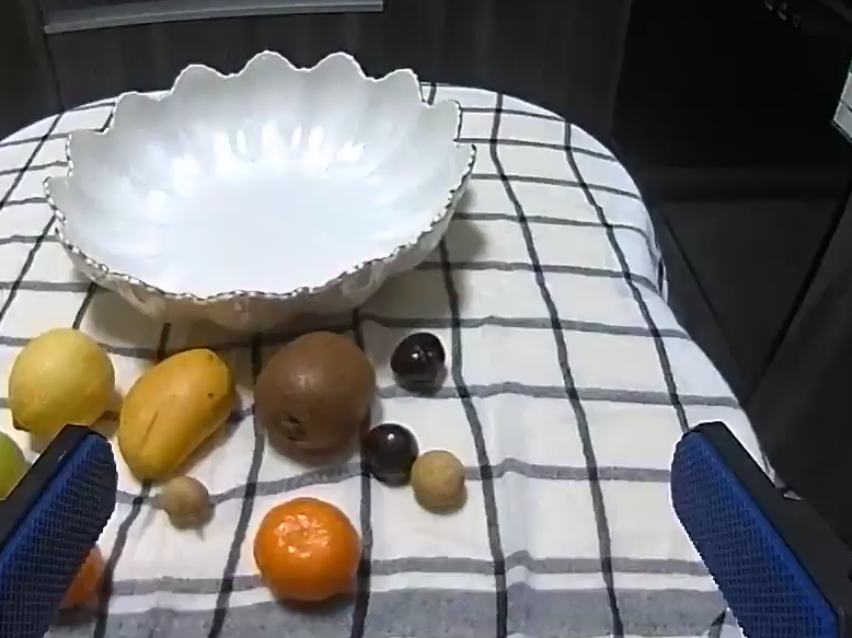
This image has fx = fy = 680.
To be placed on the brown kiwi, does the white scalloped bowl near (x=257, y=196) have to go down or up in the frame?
down

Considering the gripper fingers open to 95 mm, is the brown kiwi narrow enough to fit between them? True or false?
true

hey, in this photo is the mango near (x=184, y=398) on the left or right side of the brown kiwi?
left

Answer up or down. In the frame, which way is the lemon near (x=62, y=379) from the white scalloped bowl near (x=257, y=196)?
down

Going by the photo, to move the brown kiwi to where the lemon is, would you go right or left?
left

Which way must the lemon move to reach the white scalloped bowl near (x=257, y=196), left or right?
right

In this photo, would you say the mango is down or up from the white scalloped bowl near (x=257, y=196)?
down

